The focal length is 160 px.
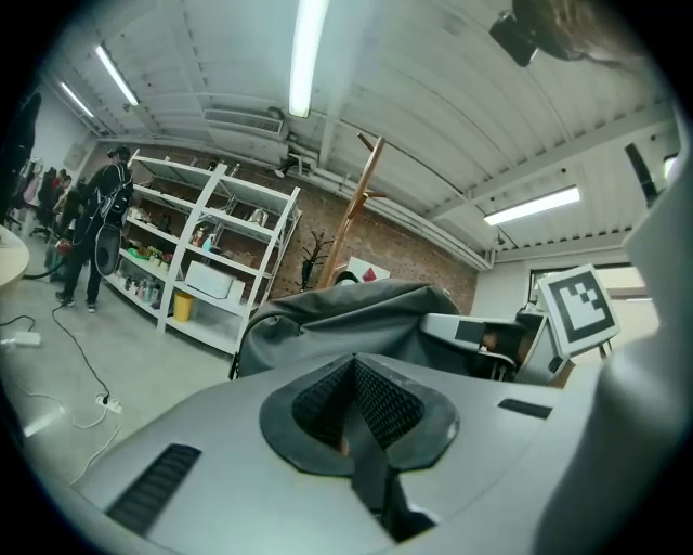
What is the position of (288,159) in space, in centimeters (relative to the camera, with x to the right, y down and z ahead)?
(-80.8, -157.0, 185.1)

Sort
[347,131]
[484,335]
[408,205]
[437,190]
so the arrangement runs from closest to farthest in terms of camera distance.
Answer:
[484,335] < [347,131] < [437,190] < [408,205]

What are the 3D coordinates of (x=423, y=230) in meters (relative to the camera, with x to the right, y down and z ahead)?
(1.201, -0.738, 2.423)

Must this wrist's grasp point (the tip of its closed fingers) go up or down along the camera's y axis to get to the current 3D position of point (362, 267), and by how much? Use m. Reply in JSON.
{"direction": "up", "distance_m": 0.153}

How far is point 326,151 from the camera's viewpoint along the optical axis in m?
1.732

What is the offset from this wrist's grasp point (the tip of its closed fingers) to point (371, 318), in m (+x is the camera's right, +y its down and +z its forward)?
(0.017, -0.008, 0.064)

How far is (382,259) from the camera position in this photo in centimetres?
247.7

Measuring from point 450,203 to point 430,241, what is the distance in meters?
0.840

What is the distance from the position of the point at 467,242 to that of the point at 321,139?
124.11 inches

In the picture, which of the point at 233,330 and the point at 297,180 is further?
the point at 297,180

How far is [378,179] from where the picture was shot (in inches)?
87.03

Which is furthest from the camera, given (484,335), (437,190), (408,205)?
(408,205)

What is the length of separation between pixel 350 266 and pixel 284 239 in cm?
98.0

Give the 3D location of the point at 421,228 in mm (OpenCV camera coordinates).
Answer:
(1155, -765, 2401)

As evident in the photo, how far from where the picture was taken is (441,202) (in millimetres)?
2173

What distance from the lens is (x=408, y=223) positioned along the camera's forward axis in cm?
244.1

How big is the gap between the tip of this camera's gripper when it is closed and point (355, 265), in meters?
1.622

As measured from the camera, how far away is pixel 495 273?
2.732 meters

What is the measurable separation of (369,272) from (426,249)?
61.21 inches

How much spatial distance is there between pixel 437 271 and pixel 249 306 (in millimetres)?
2938

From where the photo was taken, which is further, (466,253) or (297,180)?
(466,253)

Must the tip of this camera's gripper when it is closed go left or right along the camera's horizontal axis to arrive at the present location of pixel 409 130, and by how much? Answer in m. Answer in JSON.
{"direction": "right", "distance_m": 0.621}

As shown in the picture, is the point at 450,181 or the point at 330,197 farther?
the point at 330,197

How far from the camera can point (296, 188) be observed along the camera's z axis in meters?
1.539

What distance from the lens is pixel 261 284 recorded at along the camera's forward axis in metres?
1.926

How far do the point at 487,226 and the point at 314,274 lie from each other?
284.1cm

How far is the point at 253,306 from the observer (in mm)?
1745
